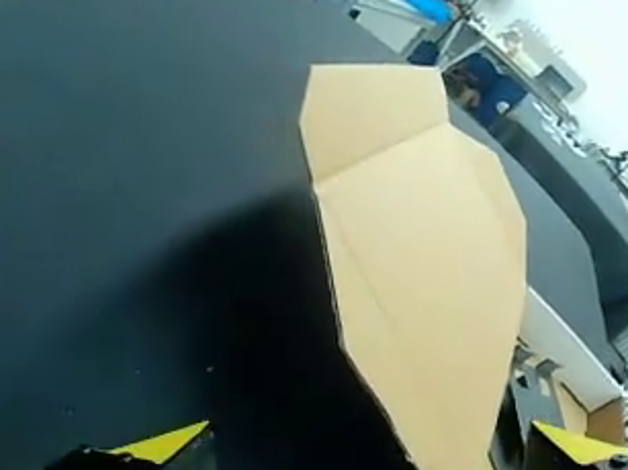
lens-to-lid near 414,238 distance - 172 mm
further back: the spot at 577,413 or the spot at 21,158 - the spot at 577,413
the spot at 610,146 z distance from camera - 3761 mm
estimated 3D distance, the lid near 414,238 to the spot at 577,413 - 267 mm
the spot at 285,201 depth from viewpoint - 277 mm
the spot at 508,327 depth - 227 mm
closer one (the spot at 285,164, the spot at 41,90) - the spot at 41,90
